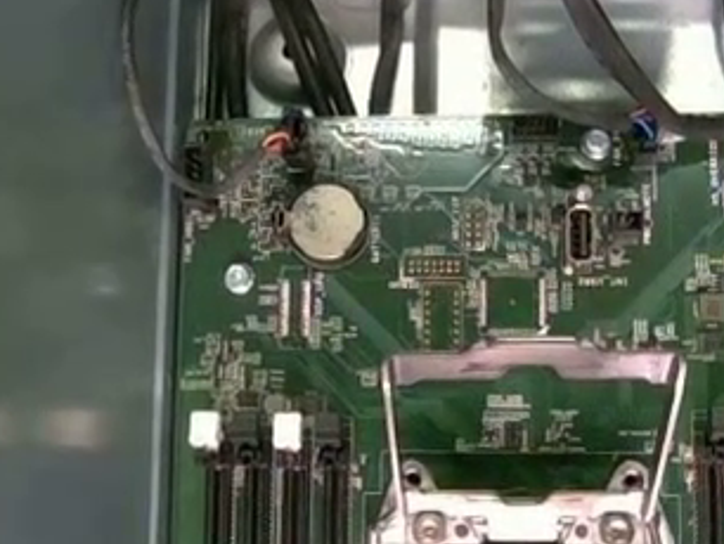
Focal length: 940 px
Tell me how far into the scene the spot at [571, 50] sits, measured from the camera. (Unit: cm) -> Approximately 26.5 centimeters.
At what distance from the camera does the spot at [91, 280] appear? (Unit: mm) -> About 206 millimeters.
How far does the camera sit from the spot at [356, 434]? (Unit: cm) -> Looks like 24.1 centimeters.
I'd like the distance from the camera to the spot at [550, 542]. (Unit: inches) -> 8.9 inches from the camera.
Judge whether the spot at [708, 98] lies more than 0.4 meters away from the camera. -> no
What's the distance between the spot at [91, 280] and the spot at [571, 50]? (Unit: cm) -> approx 14.6 centimeters
